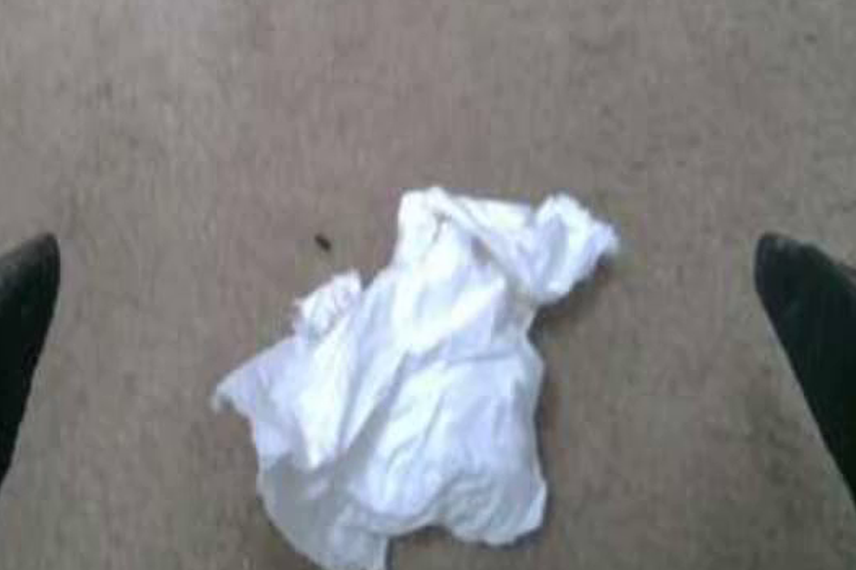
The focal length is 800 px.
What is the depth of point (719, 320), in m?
0.169
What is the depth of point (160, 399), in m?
0.170
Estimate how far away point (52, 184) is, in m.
0.185
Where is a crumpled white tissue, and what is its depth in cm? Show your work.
Pixel: (426, 377)
Edge pixels: (289, 544), (608, 225)
Size in pixels = √((608 − 289)² + (544 − 225)²) = 451 px
True size ≈ 8.3 cm
Distance = focal length × true size / size in pixels = 800 × 8.3 / 451 = 14.7 cm
